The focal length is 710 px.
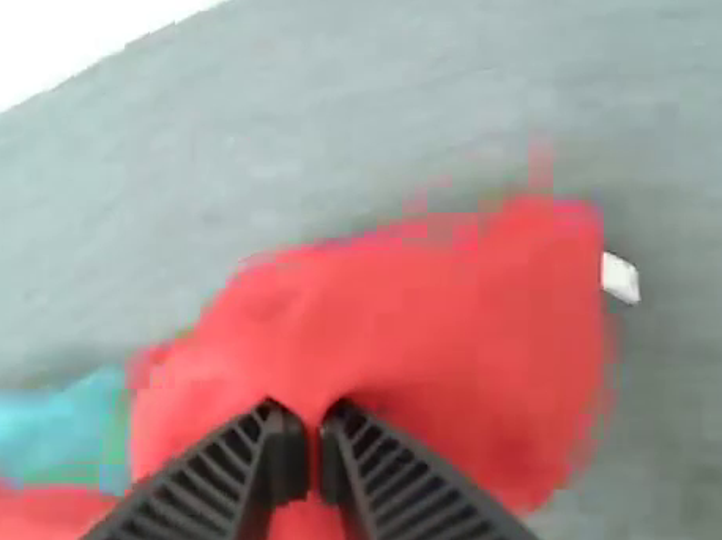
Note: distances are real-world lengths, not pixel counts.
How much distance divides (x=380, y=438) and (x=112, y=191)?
30.3 centimetres

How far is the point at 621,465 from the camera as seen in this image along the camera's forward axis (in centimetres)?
26.8

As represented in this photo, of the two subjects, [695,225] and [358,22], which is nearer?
[695,225]

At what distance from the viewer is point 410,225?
1.065 ft

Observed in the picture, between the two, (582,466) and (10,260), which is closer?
(582,466)

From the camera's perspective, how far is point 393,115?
34.7 centimetres

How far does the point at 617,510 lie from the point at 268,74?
264mm

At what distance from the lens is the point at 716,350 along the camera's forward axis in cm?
27.3

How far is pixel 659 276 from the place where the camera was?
0.945 feet

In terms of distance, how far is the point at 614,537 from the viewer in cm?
26.1

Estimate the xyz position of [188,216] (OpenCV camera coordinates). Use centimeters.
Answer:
(-8.7, -2.7, 36.0)

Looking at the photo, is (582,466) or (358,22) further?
(358,22)

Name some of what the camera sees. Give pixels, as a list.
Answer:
- bunched red shirt (462, 337)

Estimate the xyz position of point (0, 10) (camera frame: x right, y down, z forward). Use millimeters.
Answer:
(-189, -136, 375)

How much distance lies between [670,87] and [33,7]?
319mm

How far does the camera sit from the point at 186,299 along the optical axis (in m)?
0.34

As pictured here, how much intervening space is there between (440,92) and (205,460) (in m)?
0.27

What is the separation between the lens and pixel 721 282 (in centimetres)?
28.1
